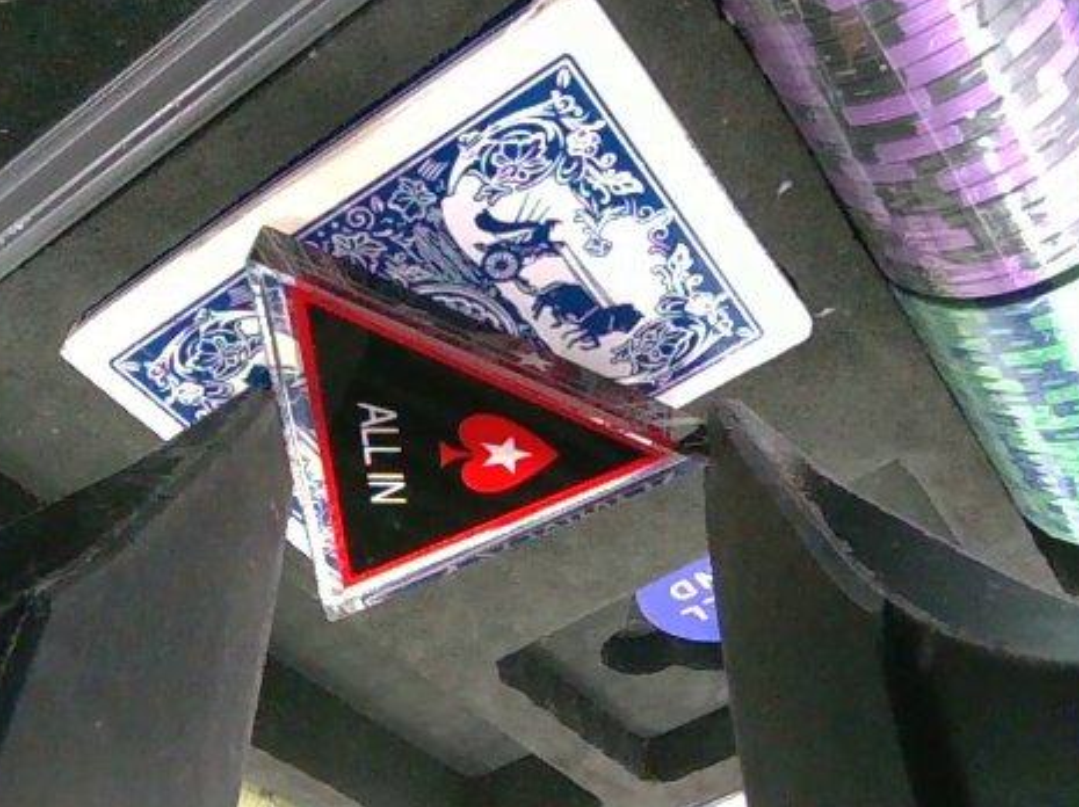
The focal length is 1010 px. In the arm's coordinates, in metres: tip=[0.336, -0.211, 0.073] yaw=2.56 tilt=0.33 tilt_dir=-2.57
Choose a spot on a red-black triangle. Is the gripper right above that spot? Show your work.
Red-black triangle: at (397, 383)
Where the gripper would land: (498, 416)
Gap right in the image ~ -0.014 m
Gap up in the image ~ 0.011 m
Image right, in the arm's axes = (cos(yaw), sin(yaw)) = (cos(2.56), sin(2.56)) = (-0.836, 0.549)
Image up, in the arm's axes = (-sin(yaw), cos(yaw)) = (-0.549, -0.836)
Move = gap right * image right + gap up * image up = -0.014 * (-0.836, 0.549) + 0.011 * (-0.549, -0.836) = (0.006, -0.017) m
New position = tip + move = (0.336, -0.211) + (0.006, -0.017) = (0.342, -0.228) m
Distance to move = sqrt(0.006**2 + (-0.017)**2) = 0.018 m
Lined up (within 0.02 m)? 0.018 < 0.02, so yes
